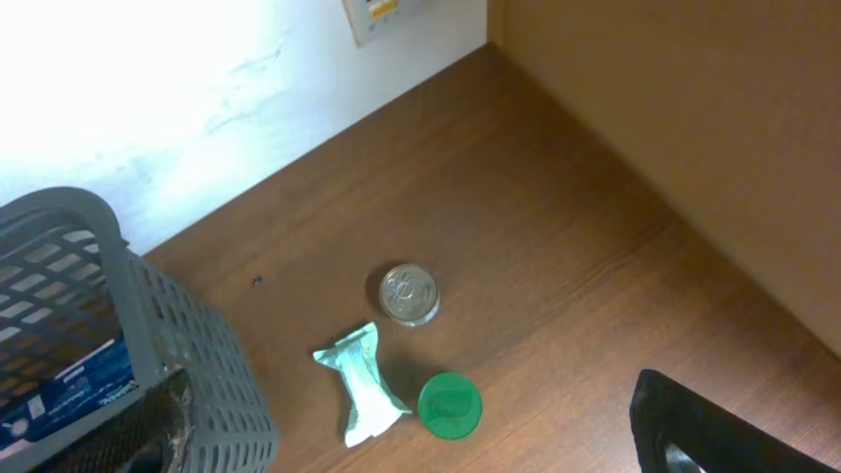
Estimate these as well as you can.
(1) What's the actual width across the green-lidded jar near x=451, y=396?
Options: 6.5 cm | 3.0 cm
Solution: 6.5 cm
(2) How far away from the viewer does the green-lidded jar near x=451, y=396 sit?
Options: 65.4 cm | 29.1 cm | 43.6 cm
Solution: 43.6 cm
